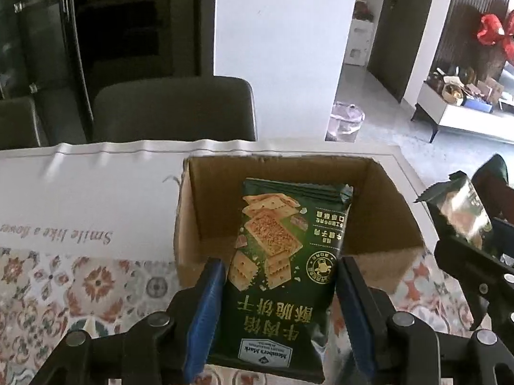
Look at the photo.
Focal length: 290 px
[request] Identify the one closer to the camera: the box at (382, 235) or the green cracker packet at (279, 286).
[reply] the green cracker packet
[request] Grasp planning: width of the green cracker packet at (279, 286) (m)?
[reply] 0.042 meters
